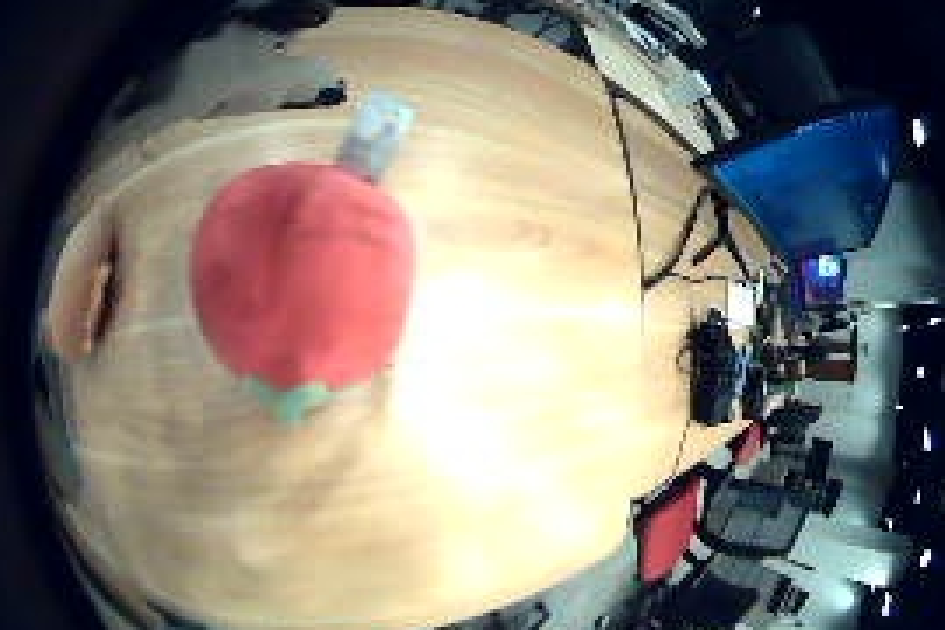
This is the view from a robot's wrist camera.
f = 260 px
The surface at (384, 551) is 0 centimetres above the table.
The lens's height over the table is 19 centimetres.
